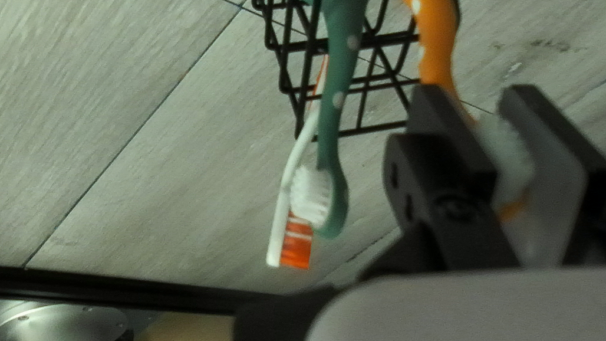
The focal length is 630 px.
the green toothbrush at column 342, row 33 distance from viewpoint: 221 millimetres.
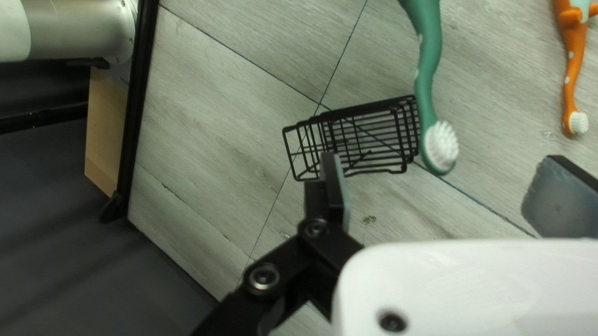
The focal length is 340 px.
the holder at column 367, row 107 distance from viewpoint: 380 millimetres.
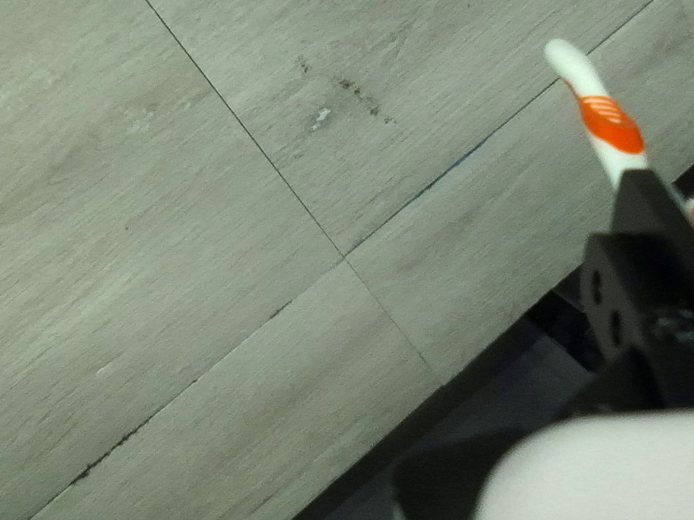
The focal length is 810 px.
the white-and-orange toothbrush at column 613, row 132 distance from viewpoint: 199 millimetres.
